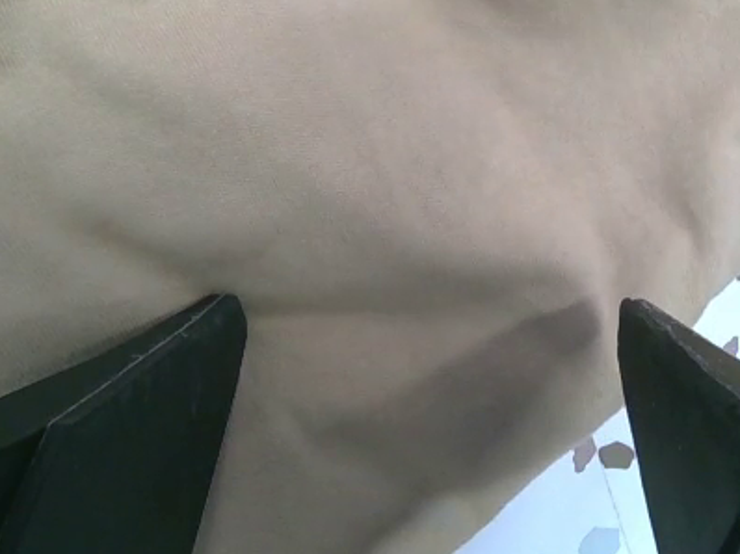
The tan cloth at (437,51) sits 5.4 centimeters from the gripper's fingertips.
